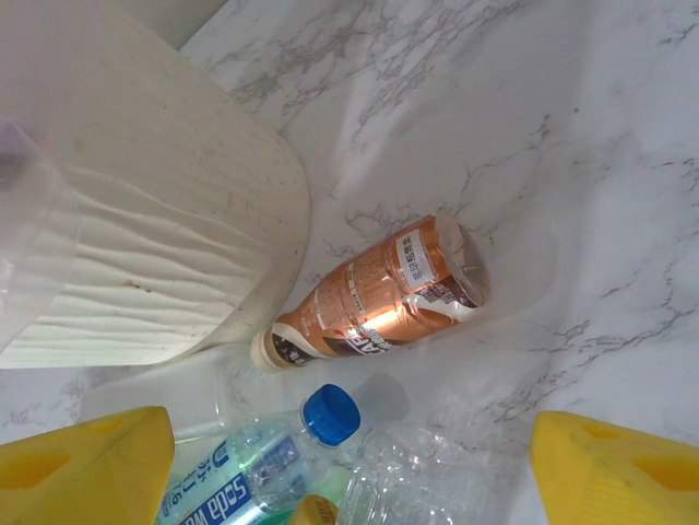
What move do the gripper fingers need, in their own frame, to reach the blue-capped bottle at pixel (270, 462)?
left by 0.05 m, down by 0.14 m, forward by 0.11 m
